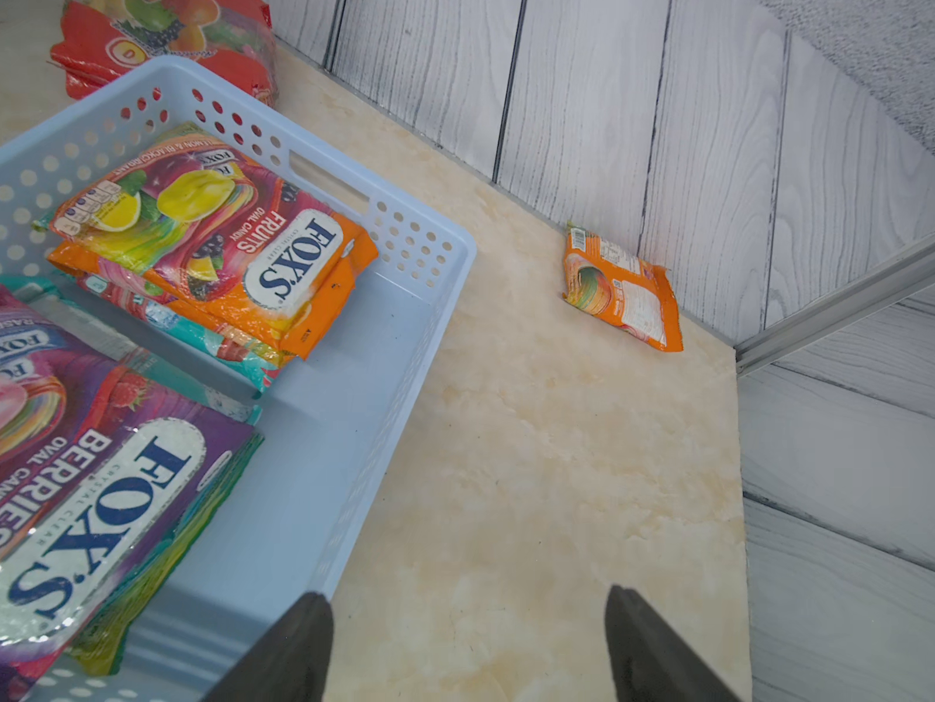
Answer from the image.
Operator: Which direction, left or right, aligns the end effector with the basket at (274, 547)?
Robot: Left
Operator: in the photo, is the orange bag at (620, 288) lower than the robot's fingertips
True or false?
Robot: False
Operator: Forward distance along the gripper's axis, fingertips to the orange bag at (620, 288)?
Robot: Approx. 401 mm
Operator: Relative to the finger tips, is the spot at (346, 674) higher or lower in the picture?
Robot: Lower
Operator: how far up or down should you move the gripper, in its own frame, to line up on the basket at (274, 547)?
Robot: Down: 116 mm
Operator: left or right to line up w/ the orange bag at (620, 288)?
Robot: Right
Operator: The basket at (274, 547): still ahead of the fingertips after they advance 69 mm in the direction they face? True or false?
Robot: True
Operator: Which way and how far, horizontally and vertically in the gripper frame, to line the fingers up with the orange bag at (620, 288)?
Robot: Right: 175 mm; down: 37 mm
